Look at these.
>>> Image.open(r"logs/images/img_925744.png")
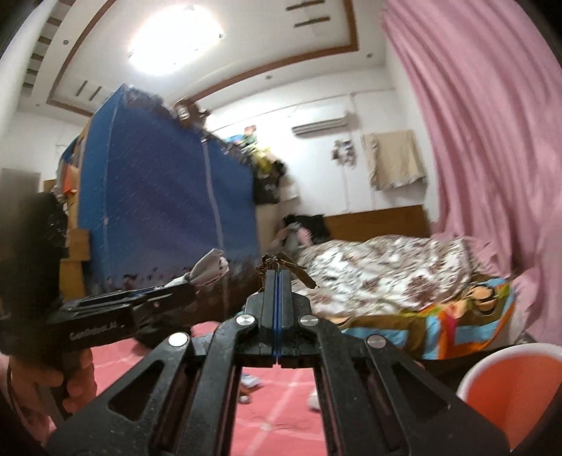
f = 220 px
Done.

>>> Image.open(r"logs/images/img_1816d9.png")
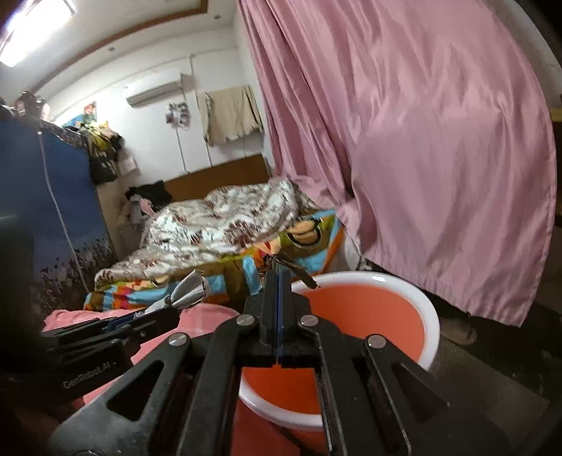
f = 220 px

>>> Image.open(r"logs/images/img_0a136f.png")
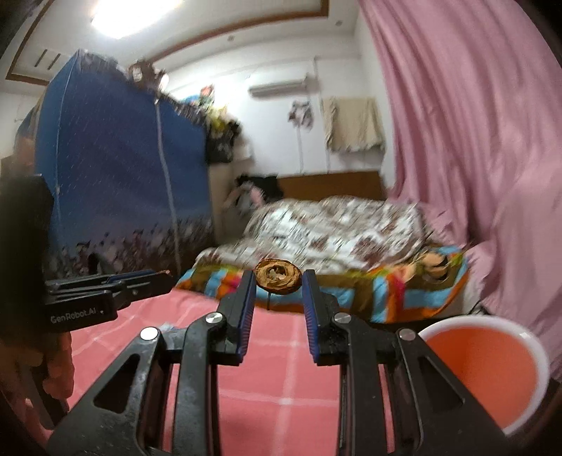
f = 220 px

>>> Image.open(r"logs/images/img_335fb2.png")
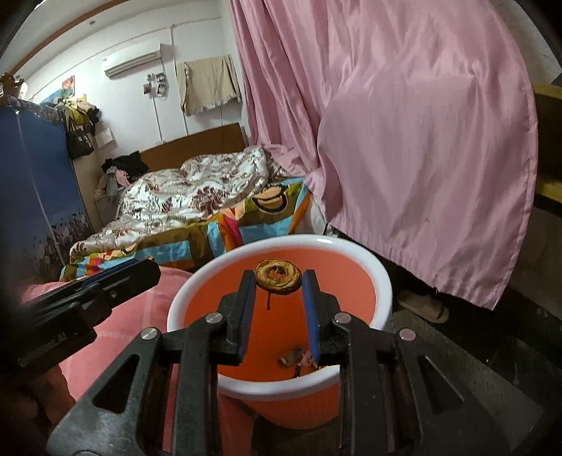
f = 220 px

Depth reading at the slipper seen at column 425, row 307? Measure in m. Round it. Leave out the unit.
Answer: 0.6
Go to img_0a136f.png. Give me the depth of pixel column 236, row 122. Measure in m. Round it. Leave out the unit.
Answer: 2.6
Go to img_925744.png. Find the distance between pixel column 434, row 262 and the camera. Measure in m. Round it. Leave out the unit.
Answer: 0.9
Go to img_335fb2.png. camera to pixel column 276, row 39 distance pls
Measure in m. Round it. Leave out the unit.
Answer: 1.0
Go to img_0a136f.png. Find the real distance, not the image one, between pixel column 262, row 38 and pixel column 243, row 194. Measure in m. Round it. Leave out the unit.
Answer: 2.5
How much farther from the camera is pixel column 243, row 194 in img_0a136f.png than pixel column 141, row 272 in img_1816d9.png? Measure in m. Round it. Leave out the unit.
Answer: 1.7
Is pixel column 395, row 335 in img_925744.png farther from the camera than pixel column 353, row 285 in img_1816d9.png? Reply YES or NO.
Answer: YES
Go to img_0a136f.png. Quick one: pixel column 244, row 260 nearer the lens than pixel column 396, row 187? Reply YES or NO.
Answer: YES
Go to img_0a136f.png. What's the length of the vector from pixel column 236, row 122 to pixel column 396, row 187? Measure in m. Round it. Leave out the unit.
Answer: 2.1
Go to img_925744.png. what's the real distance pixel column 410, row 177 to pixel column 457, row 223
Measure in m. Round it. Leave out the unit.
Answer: 1.3
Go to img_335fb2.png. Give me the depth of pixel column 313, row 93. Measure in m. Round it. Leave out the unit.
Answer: 1.0
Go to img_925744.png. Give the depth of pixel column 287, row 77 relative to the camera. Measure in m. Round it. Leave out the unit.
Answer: 2.9
